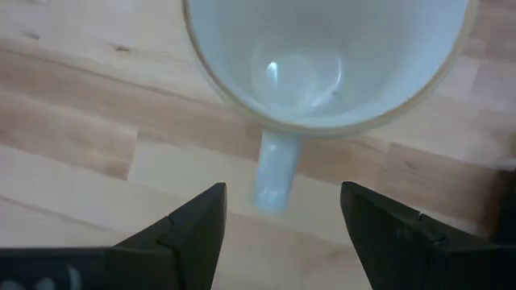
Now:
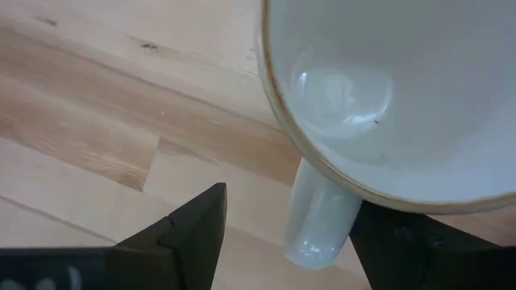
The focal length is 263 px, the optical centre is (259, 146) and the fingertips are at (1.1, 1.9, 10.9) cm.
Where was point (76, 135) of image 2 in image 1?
[65, 135]
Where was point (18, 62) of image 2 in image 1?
[9, 75]
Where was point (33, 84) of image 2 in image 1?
[24, 93]
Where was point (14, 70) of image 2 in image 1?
[6, 82]
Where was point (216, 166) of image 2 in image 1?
[189, 150]
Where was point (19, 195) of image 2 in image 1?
[17, 194]
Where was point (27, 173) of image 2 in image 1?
[23, 174]
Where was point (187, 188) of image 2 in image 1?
[167, 174]
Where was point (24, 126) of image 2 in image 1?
[19, 132]
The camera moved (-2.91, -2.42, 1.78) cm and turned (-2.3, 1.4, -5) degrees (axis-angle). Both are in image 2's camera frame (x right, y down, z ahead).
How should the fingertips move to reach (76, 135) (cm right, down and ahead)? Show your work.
Match in image 1: (65, 135)
Lens distortion: small
Corrected for the turn = (65, 135) rotated by (2.3, -1.4, 5) degrees = (56, 107)
Parallax in y = 107 - 135 = -28 px
Pixels from centre = 107 - 146 = -39 px
Depth = (focal length × move down - pixels from centre × move ahead) / parallax = (263 × (-2.42) - (-39) × 1.78) / (-28) = (-636.46 - (-69.42)) / (-28) = -567.04 / (-28) = 20.3 cm
Right of the camera ≈ -14.3 cm
Down from the camera ≈ -0.8 cm
From the fingertips = (right, down, depth) - fingertips = (-14.3, -0.8, 20.3) - (1.1, 1.9, 10.9) = (-15.4, -2.7, 9.4) cm
Is that point where the fingertips would close? no
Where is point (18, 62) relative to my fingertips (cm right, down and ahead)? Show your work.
Match in image 1: (9, 75)
Lens distortion: small
Corrected for the turn = (9, 75) rotated by (2.3, -1.4, 5) degrees = (1, 39)
Parallax in y = 39 - 62 = -23 px
Pixels from centre = 39 - 146 = -107 px
Depth = (focal length × move down - pixels from centre × move ahead) / parallax = (263 × (-2.42) - (-107) × 1.78) / (-23) = (-636.46 - (-190.46)) / (-23) = -446 / (-23) = 19.4 cm
Right of the camera ≈ -18.0 cm
Down from the camera ≈ -6.2 cm
From the fingertips = (right, down, depth) - fingertips = (-18.0, -6.2, 19.4) - (1.1, 1.9, 10.9) = (-19.1, -8.1, 8.5) cm
Is that point where the fingertips would close? no
